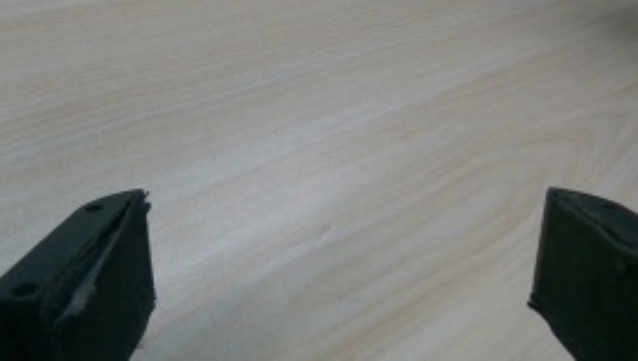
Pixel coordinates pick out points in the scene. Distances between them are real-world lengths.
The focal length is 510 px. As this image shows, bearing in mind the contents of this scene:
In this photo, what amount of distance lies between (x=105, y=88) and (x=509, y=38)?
208 millimetres

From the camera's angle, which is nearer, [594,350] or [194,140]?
[594,350]

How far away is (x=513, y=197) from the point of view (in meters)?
0.206

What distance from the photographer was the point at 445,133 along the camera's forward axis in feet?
0.695

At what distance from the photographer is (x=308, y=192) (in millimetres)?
169

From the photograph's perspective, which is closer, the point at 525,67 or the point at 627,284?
the point at 627,284

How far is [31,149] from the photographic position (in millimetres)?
140

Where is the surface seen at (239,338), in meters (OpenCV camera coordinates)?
(-0.021, 0.042, 0.134)

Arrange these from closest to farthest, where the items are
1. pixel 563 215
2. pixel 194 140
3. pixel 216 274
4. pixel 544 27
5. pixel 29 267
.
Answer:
pixel 29 267 < pixel 563 215 < pixel 216 274 < pixel 194 140 < pixel 544 27

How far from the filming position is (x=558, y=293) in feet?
0.298

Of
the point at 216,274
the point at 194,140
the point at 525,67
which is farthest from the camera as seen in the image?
the point at 525,67

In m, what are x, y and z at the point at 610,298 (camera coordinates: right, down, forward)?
(0.044, 0.018, 0.078)

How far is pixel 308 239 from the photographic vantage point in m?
0.159

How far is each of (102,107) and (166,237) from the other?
1.89 inches

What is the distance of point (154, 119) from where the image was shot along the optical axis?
0.161m

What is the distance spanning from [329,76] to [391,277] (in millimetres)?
85

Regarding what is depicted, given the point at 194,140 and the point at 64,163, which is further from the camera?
the point at 194,140

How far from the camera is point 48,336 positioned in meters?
0.057

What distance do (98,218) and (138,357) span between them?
0.059m

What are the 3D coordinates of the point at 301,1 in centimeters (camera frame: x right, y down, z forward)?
(-0.8, -7.9, 22.4)

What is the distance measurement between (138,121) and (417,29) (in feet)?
0.479

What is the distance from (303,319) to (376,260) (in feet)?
0.110

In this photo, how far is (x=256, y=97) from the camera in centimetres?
18.3
